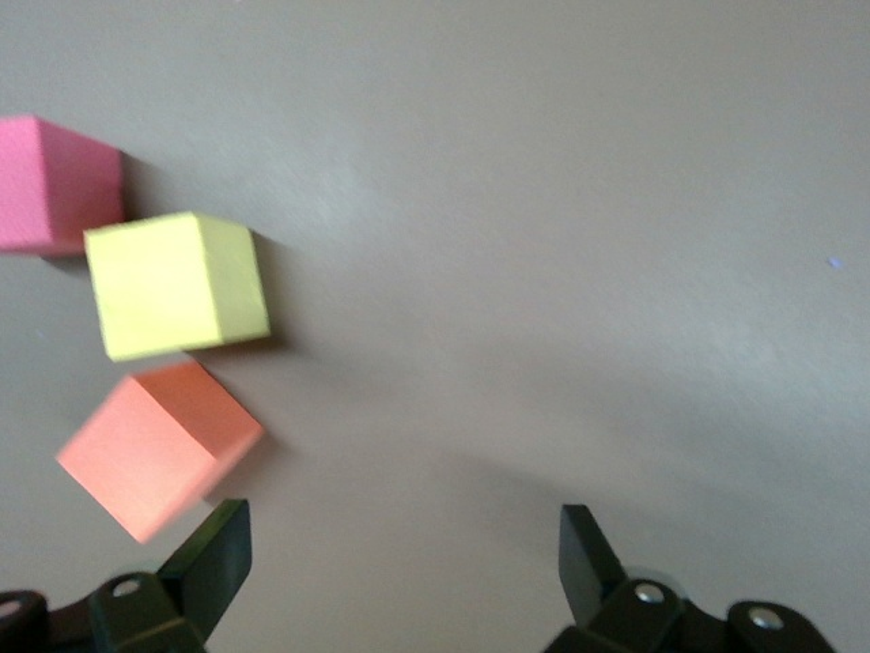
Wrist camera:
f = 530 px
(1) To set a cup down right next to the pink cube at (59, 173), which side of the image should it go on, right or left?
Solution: Left
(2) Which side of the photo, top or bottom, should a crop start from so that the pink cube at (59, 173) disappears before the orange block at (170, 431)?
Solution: Top
